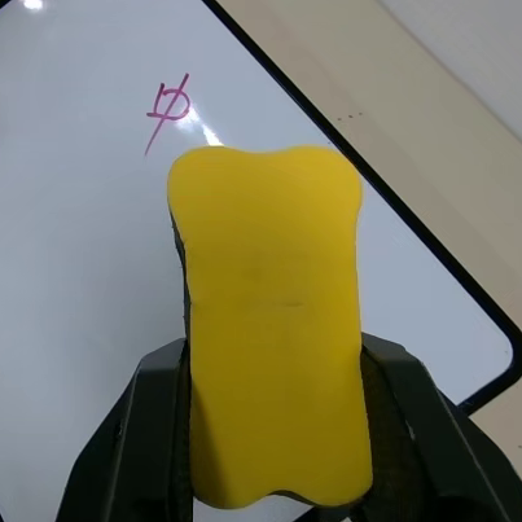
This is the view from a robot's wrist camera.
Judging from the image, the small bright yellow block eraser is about 6.1cm long.
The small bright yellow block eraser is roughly 2.9cm across.
